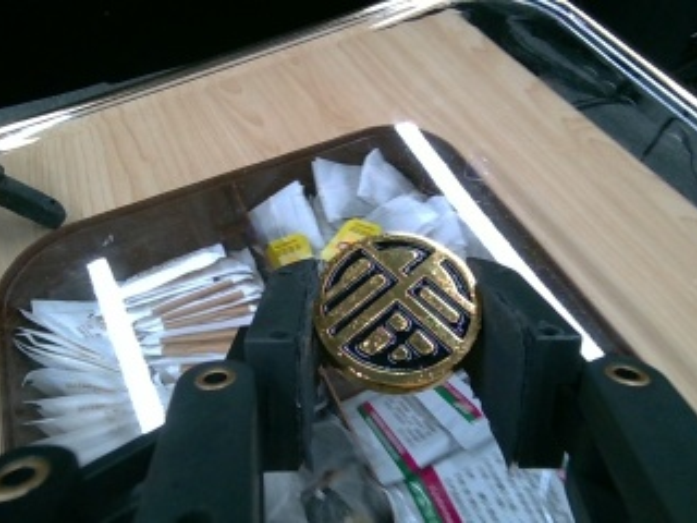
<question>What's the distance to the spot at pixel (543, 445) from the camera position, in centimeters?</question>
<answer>7.4 centimeters, roughly.</answer>
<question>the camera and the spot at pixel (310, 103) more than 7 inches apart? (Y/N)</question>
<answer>Y</answer>
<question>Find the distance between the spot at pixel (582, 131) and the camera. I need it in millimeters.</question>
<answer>Roughly 390 millimeters from the viewpoint.</answer>
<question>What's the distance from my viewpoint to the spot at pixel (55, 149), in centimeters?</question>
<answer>About 36.8 centimeters.</answer>
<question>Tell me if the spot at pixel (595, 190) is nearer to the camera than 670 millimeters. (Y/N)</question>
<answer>Y</answer>
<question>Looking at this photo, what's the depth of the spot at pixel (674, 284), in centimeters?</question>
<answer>30.5 centimeters.</answer>
